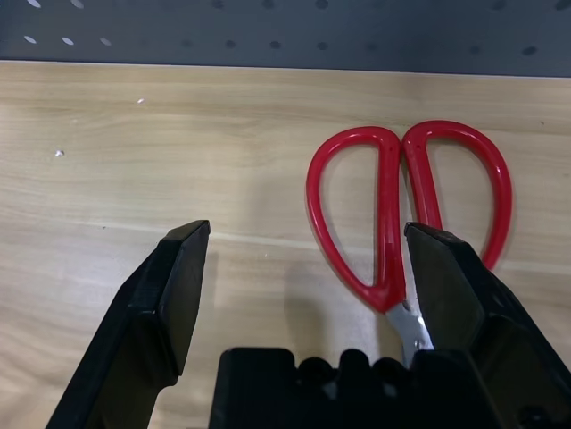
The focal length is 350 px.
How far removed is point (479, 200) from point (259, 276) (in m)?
0.102

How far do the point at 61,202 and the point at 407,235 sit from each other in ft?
0.554

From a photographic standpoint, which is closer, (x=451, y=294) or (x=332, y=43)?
(x=451, y=294)

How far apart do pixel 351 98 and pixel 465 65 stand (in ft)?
0.177

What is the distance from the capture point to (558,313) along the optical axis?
0.133 metres

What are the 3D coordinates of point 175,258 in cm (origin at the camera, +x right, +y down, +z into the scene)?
(-2.9, 1.2, 9.4)

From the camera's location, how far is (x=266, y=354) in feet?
0.212

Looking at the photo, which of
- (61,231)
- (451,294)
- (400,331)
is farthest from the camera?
(61,231)

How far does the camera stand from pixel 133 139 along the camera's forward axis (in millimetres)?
188

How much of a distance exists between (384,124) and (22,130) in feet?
0.659

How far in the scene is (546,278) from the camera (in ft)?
0.452

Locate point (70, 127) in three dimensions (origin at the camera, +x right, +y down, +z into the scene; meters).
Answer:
(-0.120, -0.048, 0.197)

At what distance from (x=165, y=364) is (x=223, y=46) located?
0.482ft

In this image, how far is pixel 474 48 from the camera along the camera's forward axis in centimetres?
15.2

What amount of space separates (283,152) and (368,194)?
46 mm

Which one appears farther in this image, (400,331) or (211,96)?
(211,96)

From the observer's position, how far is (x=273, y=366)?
0.204 ft

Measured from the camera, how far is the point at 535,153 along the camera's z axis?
15.5 centimetres

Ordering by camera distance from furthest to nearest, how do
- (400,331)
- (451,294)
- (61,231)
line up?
1. (61,231)
2. (400,331)
3. (451,294)

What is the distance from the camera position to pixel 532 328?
71 millimetres

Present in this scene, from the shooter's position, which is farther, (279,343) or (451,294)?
(279,343)

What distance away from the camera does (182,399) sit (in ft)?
0.462

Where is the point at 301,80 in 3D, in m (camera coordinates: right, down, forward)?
(0.009, -0.068, 0.180)
